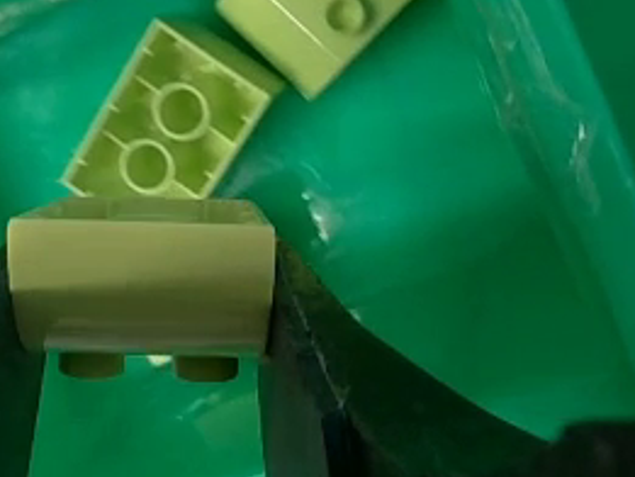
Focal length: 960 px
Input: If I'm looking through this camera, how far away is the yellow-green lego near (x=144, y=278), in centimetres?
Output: I'd estimate 12.7 cm.
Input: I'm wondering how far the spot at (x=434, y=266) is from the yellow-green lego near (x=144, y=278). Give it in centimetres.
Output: Roughly 12.2 cm.
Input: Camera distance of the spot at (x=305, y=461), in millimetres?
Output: I'd estimate 85 mm.
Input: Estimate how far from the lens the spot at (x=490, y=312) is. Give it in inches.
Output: Maybe 8.2 in.
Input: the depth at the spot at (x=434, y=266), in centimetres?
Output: Estimated at 23.8 cm.
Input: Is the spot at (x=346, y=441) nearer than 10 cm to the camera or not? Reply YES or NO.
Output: YES
